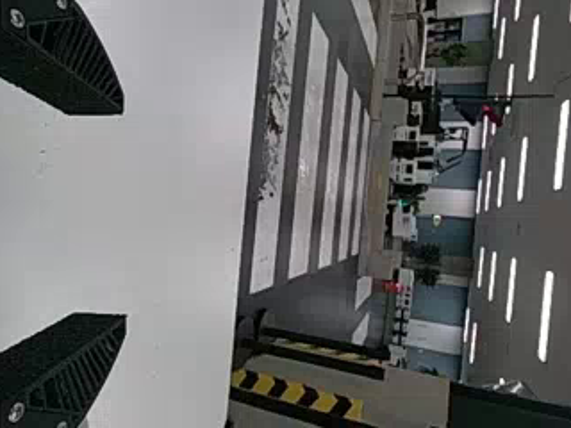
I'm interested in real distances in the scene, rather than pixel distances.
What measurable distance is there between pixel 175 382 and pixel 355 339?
701.0 centimetres

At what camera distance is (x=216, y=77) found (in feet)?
1.79

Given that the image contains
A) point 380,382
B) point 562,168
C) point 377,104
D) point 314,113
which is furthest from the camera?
point 377,104

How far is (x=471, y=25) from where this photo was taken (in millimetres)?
13084

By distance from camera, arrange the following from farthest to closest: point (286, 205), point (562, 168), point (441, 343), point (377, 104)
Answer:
point (441, 343), point (377, 104), point (562, 168), point (286, 205)

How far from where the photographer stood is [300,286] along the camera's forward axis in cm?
361.3

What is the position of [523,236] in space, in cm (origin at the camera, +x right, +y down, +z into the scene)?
(437.6, 41.0, 732.4)

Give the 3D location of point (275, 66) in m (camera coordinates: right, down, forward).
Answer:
(-0.070, -0.995, 2.606)

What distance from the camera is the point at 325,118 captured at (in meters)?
3.87

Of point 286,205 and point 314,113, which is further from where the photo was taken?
point 314,113

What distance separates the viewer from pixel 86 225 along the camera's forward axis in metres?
0.36

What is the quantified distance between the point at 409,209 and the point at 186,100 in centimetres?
913.0

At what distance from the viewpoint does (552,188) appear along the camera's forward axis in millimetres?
5868

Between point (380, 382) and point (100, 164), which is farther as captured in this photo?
point (380, 382)

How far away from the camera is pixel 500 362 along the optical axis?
795.0cm

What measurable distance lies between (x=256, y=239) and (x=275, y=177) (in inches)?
19.81

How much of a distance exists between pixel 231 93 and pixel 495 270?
10533 millimetres

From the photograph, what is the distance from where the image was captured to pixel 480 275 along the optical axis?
11.55 meters

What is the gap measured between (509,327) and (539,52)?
16.850 feet

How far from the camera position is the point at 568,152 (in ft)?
17.65

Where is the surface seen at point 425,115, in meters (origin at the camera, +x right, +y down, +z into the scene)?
(3.358, -2.393, 9.484)

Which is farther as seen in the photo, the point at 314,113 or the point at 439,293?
the point at 439,293

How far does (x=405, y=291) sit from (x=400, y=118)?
782.1 cm
